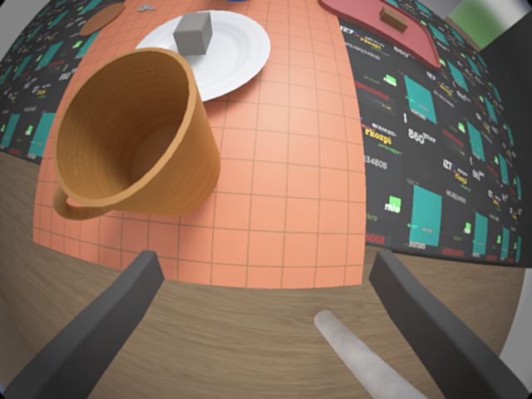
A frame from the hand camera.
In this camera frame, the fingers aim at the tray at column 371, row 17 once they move up.
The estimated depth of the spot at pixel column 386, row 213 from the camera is 17.4cm.
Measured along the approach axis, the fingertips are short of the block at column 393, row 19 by 23.3cm.
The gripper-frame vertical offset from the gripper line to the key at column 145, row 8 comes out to 27.5cm up.
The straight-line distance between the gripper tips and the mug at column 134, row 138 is 14.7cm.
